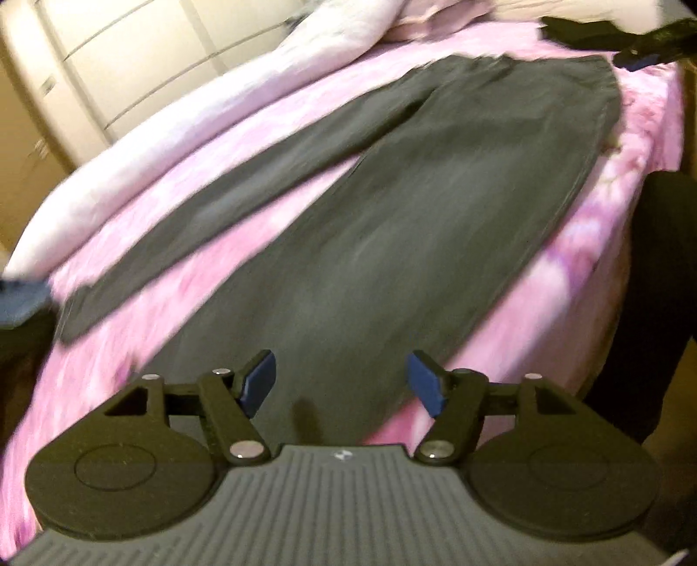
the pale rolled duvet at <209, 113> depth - 67.9 centimeters.
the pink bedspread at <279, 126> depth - 56.5 centimeters.
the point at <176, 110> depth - 69.0 centimeters.
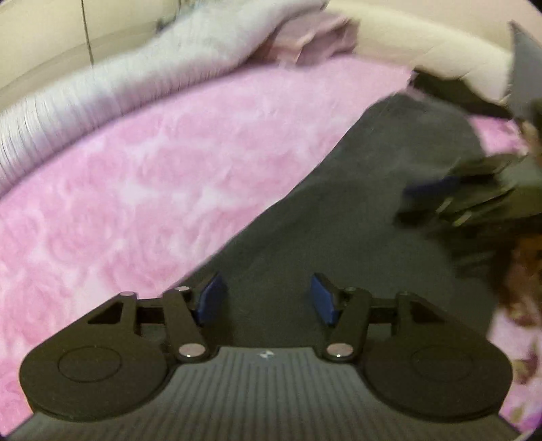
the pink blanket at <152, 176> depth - 31.1 centimeters.
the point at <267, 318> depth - 14.0 centimeters.
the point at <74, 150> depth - 38.7 centimeters.
